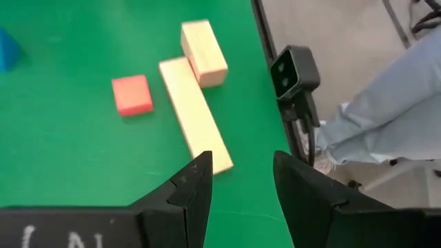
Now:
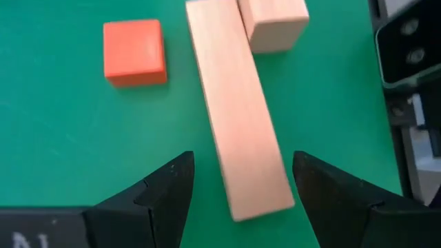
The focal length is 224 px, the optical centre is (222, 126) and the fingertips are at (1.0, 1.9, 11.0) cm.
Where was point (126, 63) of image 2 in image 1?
[130, 101]
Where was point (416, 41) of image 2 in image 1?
[284, 74]
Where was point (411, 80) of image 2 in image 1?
[287, 94]
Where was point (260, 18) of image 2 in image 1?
[202, 71]
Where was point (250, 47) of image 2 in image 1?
[199, 85]
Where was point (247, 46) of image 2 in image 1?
[197, 85]
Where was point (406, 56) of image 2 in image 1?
[281, 82]
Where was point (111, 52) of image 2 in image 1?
[120, 96]
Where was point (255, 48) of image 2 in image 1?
[202, 86]
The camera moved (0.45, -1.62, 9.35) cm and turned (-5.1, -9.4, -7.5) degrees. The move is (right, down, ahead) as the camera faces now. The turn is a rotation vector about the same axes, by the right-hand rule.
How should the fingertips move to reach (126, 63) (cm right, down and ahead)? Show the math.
In image 1: (130, 101)
Lens distortion: small
With the camera's turn undone = (130, 101) rotated by (5.1, 9.4, 7.5) degrees = (175, 73)
Disparity in x = 175 - 126 = 49 px
Pixels from centre = 175 - 222 = -47 px
Depth = (focal length · move right - pixels from centre · move ahead) / disparity = (224 · 0.45 - (-47) · 9.35) / 49 = (100.8 - (-439.45)) / 49 = 540.25 / 49 = 11.0 cm
Right of the camera = (x - centre x) · depth / focal length = (126 - 222) · 11.0 / 224 = -4.7 cm
Down from the camera = (y - centre y) · depth / focal length = (63 - 126) · 11.0 / 224 = -3.1 cm
Offset = (right, down, depth) - fingertips = (-4.7, -3.1, 11.0) - (1.0, 1.9, 11.0) = (-5.7, -5.0, 0.0) cm
If I closed now, would that point be between the fingertips? no
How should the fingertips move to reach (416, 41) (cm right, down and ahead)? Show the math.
In image 1: (284, 74)
Lens distortion: small
With the camera's turn undone = (284, 74) rotated by (5.1, 9.4, 7.5) degrees = (336, 60)
Disparity in x = 336 - 416 = -80 px
Pixels from centre = 336 - 222 = 114 px
Depth = (focal length · move right - pixels from centre · move ahead) / disparity = (224 · 0.45 - 114 · 9.35) / (-80) = (100.8 - 1065.9) / (-80) = -965.1 / (-80) = 12.1 cm
Right of the camera = (x - centre x) · depth / focal length = (416 - 222) · 12.1 / 224 = 10.5 cm
Down from the camera = (y - centre y) · depth / focal length = (41 - 126) · 12.1 / 224 = -4.6 cm
Offset = (right, down, depth) - fingertips = (10.5, -4.6, 12.1) - (1.0, 1.9, 11.0) = (9.5, -6.5, 1.1) cm
If I closed now, would that point be between the fingertips? no
